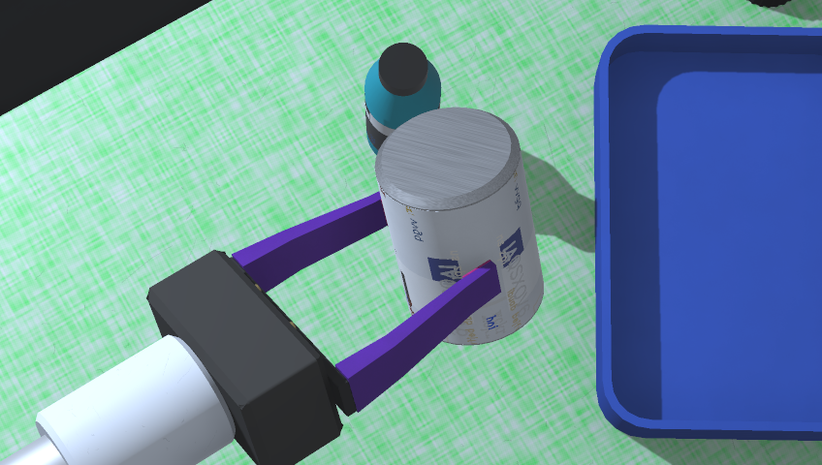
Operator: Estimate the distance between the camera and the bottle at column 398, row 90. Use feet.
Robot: 4 feet
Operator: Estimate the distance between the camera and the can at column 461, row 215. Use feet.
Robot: 3 feet
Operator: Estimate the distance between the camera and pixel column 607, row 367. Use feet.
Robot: 4 feet
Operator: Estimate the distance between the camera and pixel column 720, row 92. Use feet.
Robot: 4 feet
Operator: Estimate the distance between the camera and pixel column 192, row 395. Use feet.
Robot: 3 feet
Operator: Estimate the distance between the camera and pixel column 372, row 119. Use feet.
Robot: 4 feet
